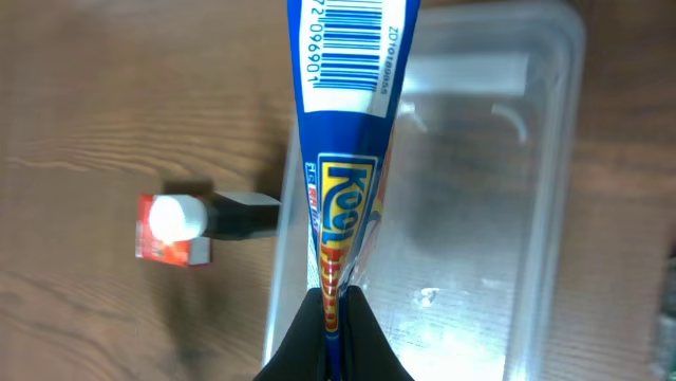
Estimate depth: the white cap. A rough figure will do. about 9 in
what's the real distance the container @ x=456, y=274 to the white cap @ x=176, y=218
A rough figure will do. about 8 in
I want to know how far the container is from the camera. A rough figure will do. about 10 in
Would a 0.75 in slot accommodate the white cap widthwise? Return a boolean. false
